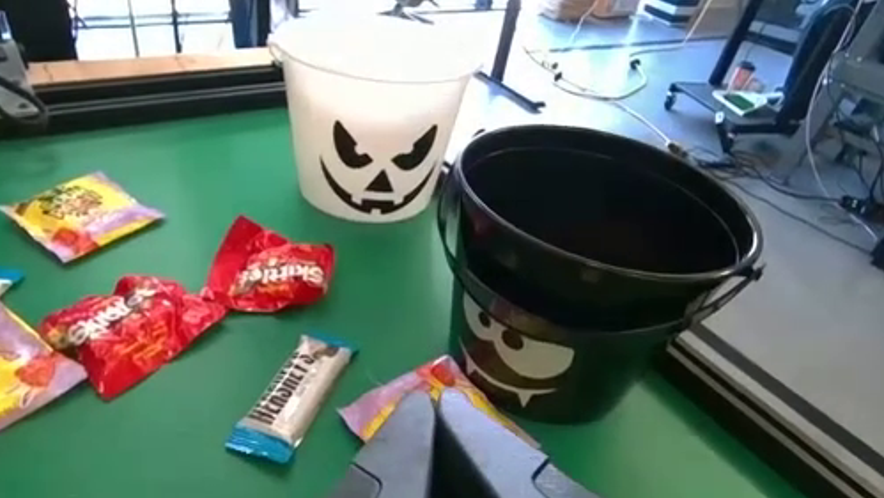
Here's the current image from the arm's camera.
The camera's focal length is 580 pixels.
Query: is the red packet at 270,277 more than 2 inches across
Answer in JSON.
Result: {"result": true}
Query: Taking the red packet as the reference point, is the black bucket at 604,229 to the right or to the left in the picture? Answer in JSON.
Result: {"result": "right"}
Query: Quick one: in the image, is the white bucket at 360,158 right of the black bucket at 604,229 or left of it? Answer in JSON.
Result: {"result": "left"}
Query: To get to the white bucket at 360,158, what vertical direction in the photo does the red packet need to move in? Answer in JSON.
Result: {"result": "up"}
